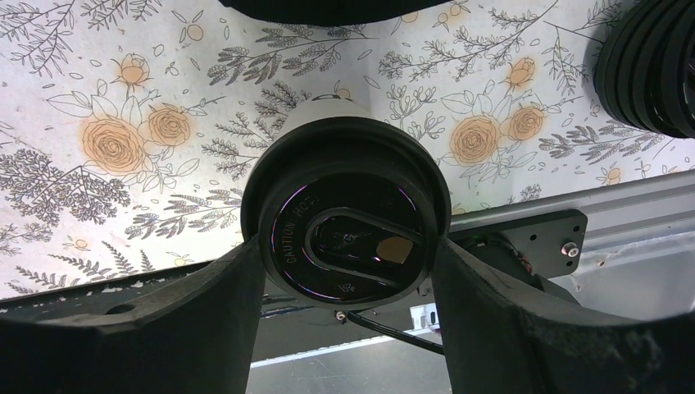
- Estimate depth: the point at column 281, row 221. Answer in a sentence.
- The camera is 5.2 in from the point at column 281, row 221.
- How far is the point at column 281, row 221 to the point at column 651, row 22? Tell me briefly.
- Just about 9.6 in.
- Please report the distance between the lens and the point at column 372, row 349. Tell me briefly.
- Around 14.5 in.
- Is the point at column 546, row 245 less than 5.4 in from the camera? True or false?
- false
- Now determine: the point at column 49, row 158 or the point at column 138, row 370, which is farther from the camera? Answer in a sentence.
- That would be the point at column 49, row 158.
